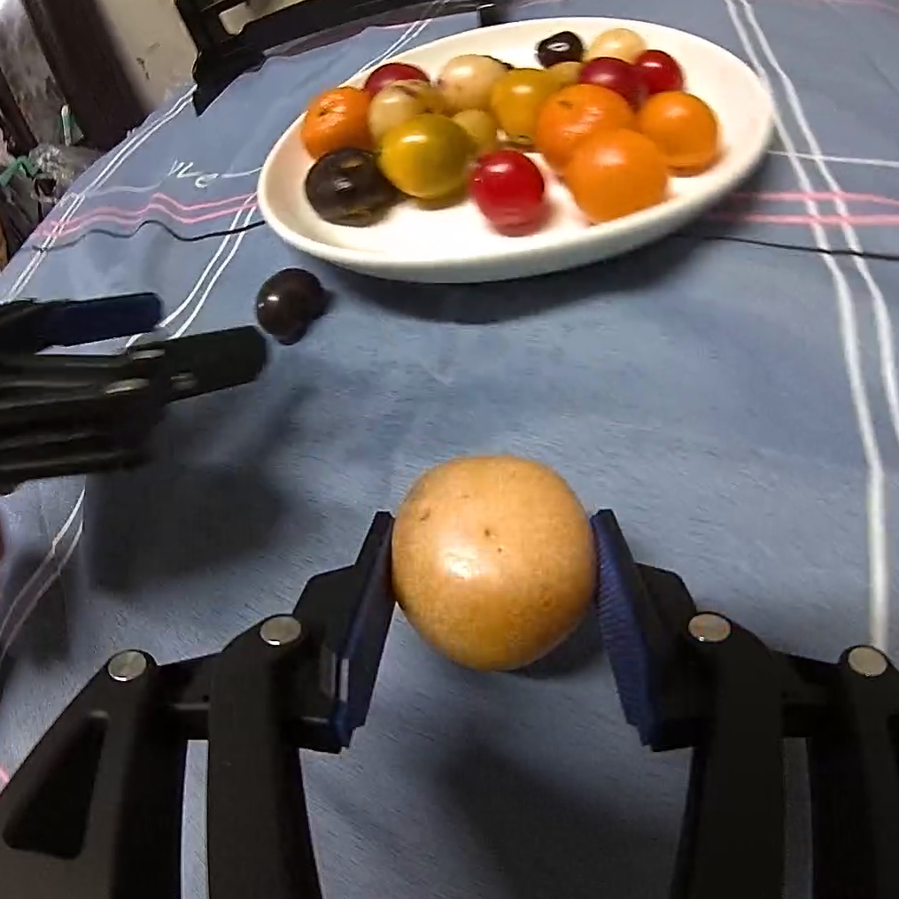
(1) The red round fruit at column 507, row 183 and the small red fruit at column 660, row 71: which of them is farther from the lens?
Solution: the small red fruit
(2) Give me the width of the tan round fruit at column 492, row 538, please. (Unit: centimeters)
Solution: 4.0 centimeters
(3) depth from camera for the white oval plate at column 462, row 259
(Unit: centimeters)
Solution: 17.0 centimeters
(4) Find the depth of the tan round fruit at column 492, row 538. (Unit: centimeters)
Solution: 9.8 centimeters
